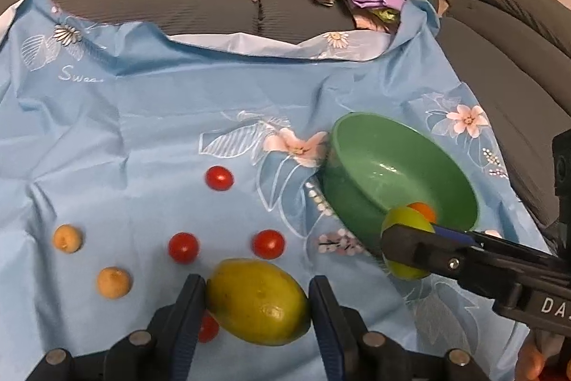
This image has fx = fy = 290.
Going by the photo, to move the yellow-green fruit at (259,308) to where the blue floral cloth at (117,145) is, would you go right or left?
left
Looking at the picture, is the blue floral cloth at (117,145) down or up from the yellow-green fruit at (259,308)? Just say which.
up
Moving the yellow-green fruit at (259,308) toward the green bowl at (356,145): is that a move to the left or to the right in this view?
right
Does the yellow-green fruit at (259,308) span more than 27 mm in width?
yes
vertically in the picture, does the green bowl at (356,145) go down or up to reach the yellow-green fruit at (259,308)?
down
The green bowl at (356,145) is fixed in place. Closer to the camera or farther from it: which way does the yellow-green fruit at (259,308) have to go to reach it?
farther
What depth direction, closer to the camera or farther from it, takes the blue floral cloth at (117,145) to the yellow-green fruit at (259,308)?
closer
